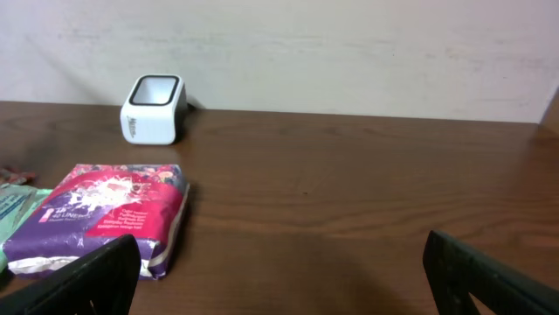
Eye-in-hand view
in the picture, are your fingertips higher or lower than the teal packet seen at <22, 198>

lower

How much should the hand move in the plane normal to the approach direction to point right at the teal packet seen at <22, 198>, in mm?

left 276 mm; down 96 mm

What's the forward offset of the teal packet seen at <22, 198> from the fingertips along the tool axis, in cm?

approx. 18.3 cm

